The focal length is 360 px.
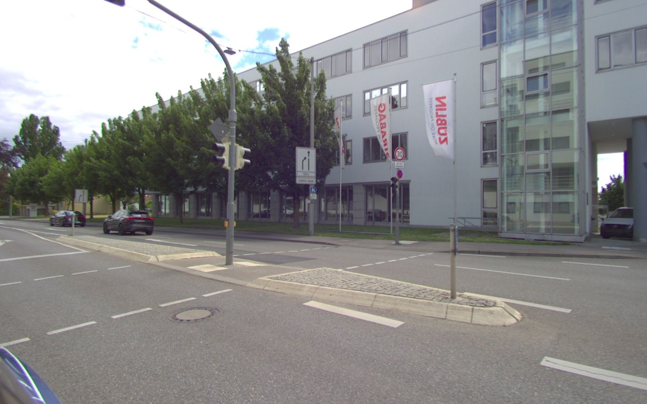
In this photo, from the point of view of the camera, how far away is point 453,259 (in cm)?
1035

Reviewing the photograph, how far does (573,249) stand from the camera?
40.5ft

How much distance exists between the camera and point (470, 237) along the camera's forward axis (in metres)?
17.0

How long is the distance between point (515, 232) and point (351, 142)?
14.5m

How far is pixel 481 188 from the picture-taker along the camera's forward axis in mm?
22862

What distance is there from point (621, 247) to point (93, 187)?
4631 cm

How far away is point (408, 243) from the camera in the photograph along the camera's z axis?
50.4 feet

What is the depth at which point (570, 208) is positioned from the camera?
722 inches

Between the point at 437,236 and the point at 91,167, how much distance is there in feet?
113

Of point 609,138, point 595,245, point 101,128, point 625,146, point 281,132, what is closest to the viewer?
point 595,245

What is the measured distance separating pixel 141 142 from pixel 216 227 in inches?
546

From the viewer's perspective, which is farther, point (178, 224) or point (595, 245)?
point (178, 224)

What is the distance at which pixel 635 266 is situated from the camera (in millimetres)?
9291

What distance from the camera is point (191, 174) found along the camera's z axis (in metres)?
27.8

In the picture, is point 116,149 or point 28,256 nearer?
point 28,256

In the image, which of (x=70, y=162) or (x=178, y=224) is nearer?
(x=178, y=224)

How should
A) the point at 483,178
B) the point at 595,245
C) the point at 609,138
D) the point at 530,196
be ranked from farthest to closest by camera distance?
1. the point at 609,138
2. the point at 483,178
3. the point at 530,196
4. the point at 595,245

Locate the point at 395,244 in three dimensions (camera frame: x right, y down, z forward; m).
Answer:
(3.07, 1.75, 15.36)

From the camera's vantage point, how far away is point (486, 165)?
22.6 m

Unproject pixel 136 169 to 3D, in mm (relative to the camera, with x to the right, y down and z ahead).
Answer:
(-17508, -2955, 32744)

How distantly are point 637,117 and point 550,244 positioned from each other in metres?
10.3

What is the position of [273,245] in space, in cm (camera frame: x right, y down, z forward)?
(-212, 179, 1520)

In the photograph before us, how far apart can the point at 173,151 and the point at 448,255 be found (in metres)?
24.9
